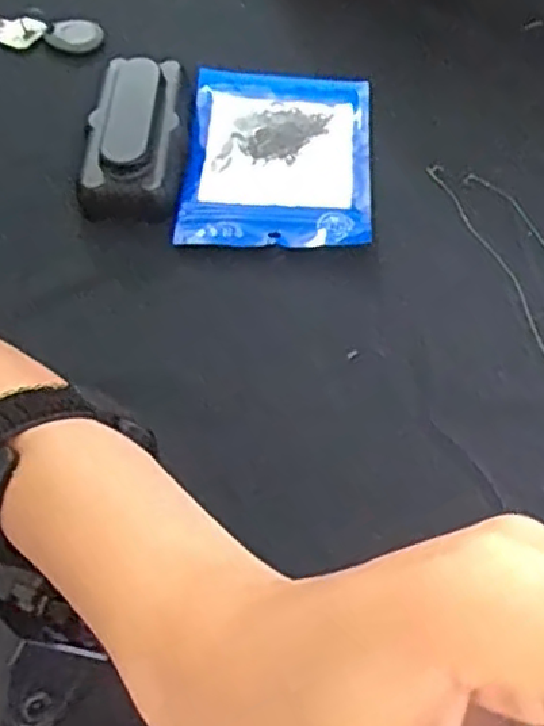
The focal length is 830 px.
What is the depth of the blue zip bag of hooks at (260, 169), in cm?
45.5
